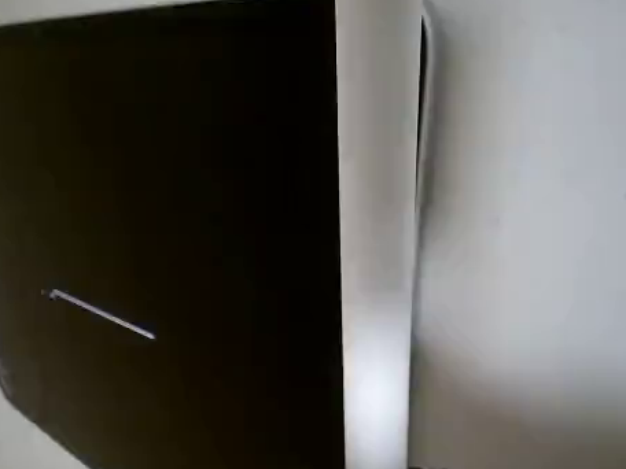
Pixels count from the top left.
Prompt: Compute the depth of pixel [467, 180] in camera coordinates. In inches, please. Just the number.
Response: 5.1

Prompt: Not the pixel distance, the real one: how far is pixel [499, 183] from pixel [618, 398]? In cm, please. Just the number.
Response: 6.3

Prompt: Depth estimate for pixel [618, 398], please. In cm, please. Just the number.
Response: 12.1

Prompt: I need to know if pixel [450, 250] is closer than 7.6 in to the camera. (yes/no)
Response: Yes.

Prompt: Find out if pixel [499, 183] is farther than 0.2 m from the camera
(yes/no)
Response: No.

